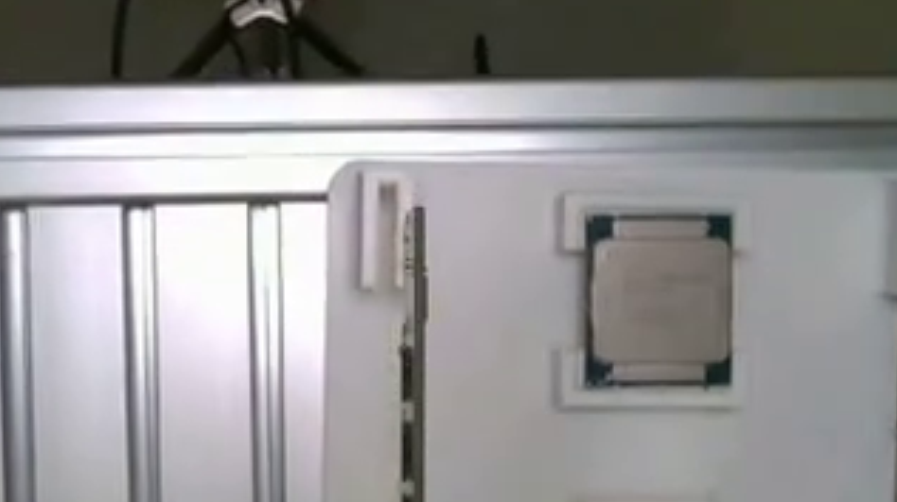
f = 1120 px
the square CPU chip near (662, 268) span across	0.045 metres.
